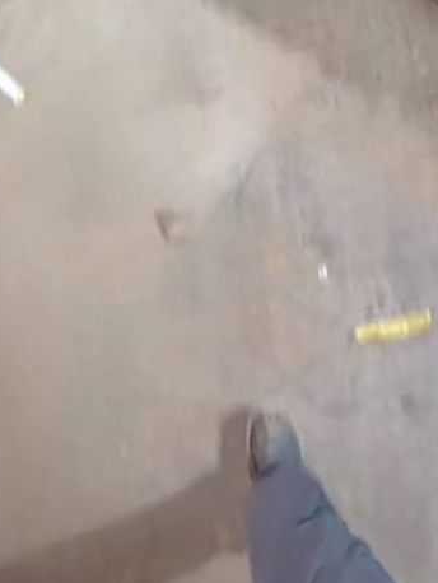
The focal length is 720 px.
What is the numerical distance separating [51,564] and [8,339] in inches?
18.35

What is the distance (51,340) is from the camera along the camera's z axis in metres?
1.582

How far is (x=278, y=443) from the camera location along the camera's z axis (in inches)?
56.87

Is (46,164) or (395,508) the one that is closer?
(395,508)

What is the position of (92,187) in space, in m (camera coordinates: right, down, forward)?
(-0.285, -0.235, 1.621)

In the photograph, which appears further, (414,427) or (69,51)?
(69,51)

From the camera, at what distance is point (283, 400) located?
1535 mm

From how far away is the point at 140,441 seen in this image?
4.984 feet

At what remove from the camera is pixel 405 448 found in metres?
1.520

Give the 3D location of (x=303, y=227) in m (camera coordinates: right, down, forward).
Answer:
(0.198, -0.151, 1.661)

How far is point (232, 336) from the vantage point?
157.5cm

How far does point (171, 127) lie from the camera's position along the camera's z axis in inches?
66.83

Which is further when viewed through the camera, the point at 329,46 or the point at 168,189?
the point at 329,46

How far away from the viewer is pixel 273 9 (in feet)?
6.098

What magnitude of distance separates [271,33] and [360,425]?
1.027 m

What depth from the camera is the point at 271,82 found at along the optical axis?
177.7cm

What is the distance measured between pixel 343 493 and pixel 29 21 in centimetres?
137.6

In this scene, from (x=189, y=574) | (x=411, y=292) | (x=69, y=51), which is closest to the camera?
(x=189, y=574)

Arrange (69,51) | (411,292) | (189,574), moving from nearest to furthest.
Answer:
(189,574), (411,292), (69,51)

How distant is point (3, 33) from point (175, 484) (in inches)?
46.89

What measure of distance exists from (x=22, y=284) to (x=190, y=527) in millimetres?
628

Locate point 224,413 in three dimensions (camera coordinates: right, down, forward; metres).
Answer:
(0.013, 0.251, 1.518)

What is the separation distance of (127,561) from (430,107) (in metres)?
1.257
